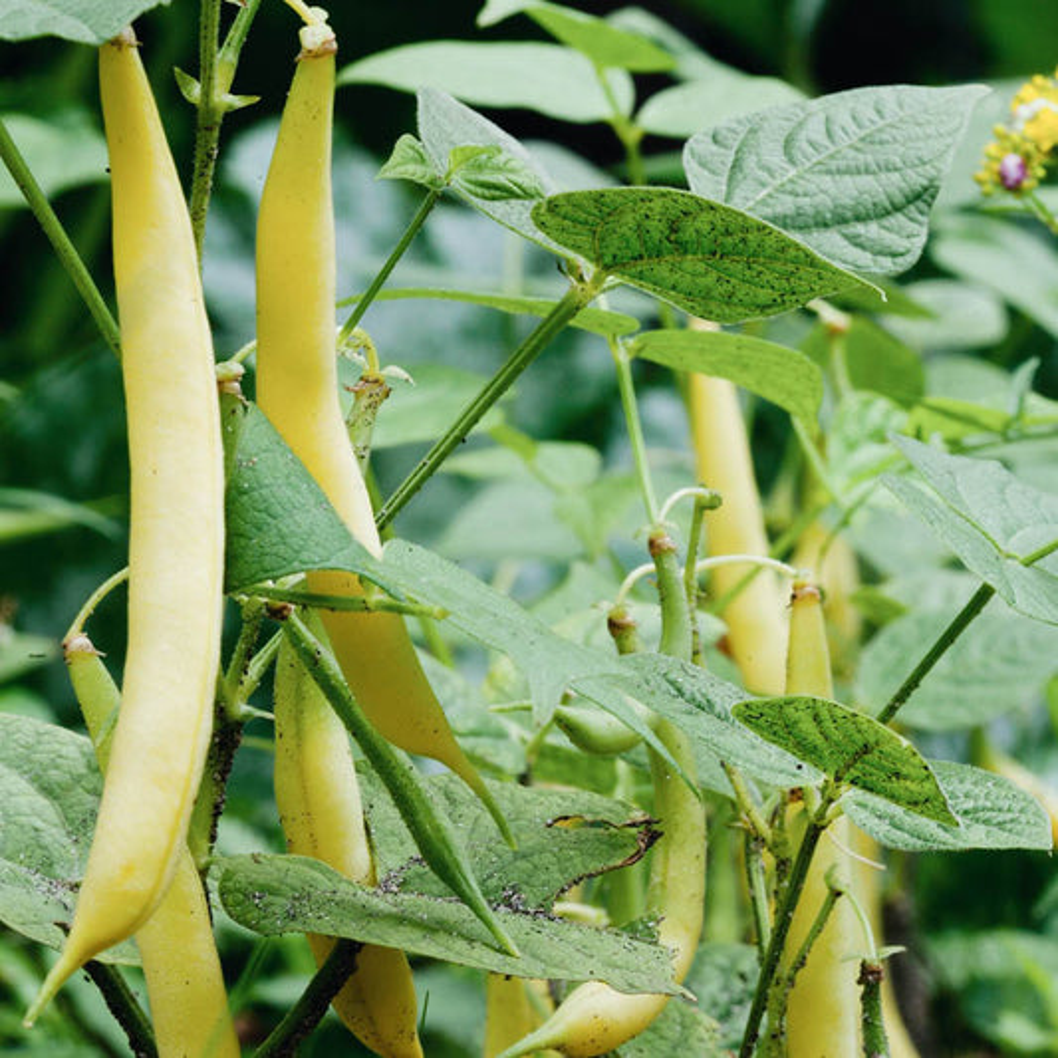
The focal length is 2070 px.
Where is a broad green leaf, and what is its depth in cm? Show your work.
Location: (429, 925)
Edge pixels: (219, 882), (671, 977)
Apparent size = √((671 - 219)² + (977 - 882)²) = 462 px
Real size ≈ 6.5 cm
Depth = focal length · real size / apparent size = 2070 · 6.5 / 462 = 29.1 cm
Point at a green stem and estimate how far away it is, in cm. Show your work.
Location: (491, 394)
Edge pixels: (378, 525), (596, 276)
Apparent size = √((596 - 378)² + (525 - 276)²) = 331 px
Real size ≈ 5.0 cm
Depth = focal length · real size / apparent size = 2070 · 5.0 / 331 = 31.3 cm
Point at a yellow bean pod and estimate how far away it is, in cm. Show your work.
Location: (155, 530)
Edge pixels: (124, 935), (132, 38)
Apparent size = √((132 - 124)² + (935 - 38)²) = 897 px
Real size ≈ 11.5 cm
Depth = focal length · real size / apparent size = 2070 · 11.5 / 897 = 26.5 cm
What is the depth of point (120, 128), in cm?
27.8
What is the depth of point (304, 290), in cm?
28.9
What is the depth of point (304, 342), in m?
0.290
